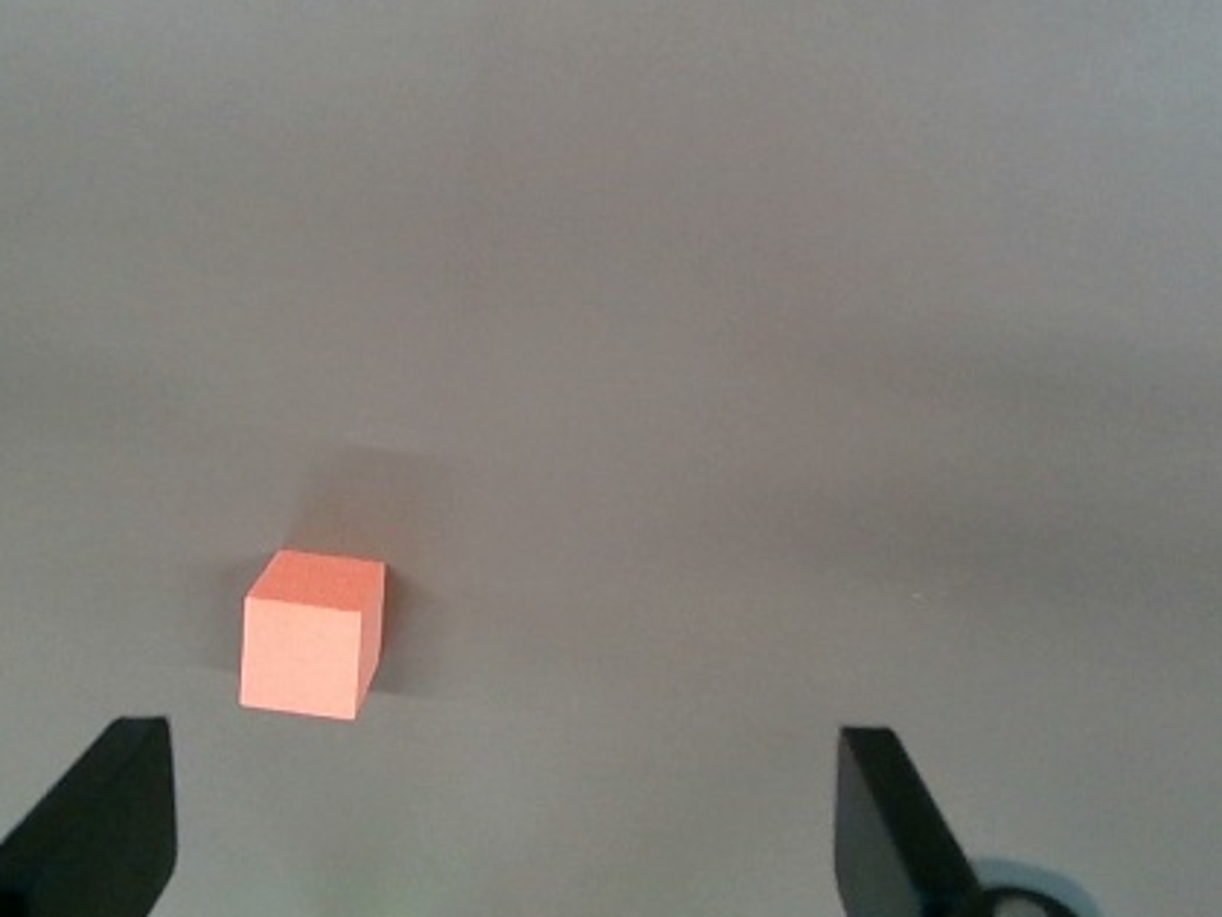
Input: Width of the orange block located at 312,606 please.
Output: 71 millimeters
